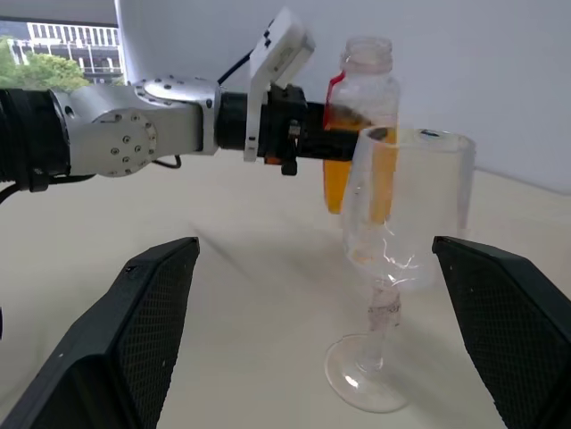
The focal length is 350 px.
Tell me the distance between the surface at (177, 313) and the surface at (125, 386). Just about 2.5 centimetres.
I want to know how far the surface at (125, 386) is from the camera. About 6.0 centimetres.
Would you say the surface at (177, 313) sits under 6 centimetres away from the camera? Yes or no? No.
Let me know the depth of the surface at (174, 224). 44.2 centimetres.
Looking at this photo, is the surface at (285, 286) or the surface at (284, 107) farther from where the picture was taken? That would be the surface at (285, 286).
From the camera, how far is the surface at (225, 104)? Maybe 28.4 centimetres.
